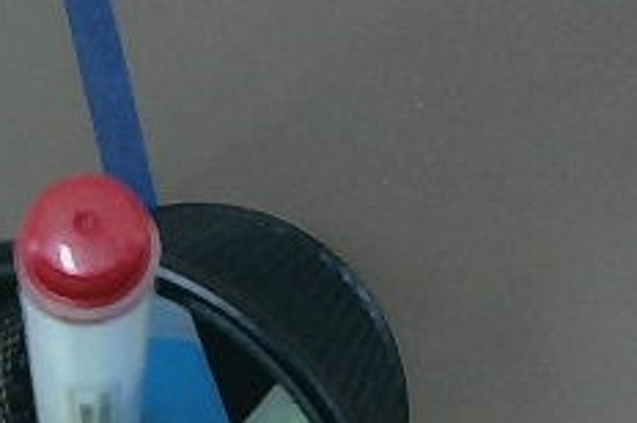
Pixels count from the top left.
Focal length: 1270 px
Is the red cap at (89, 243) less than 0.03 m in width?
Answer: Yes
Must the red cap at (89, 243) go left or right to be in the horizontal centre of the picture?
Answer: Right
